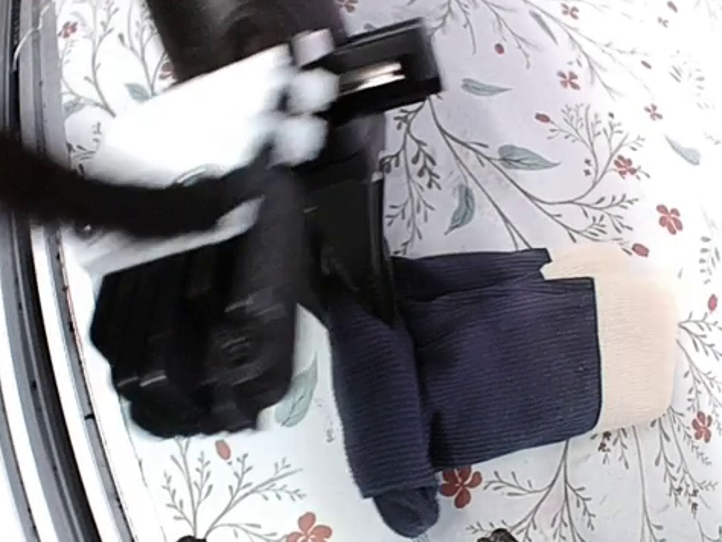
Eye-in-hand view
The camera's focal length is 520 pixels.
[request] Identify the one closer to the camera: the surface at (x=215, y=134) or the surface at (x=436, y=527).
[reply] surface at (x=215, y=134)
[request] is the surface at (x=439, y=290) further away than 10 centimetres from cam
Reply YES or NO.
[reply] YES
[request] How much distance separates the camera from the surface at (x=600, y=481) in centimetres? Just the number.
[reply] 19.3
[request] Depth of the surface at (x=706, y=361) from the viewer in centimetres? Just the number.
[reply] 21.1
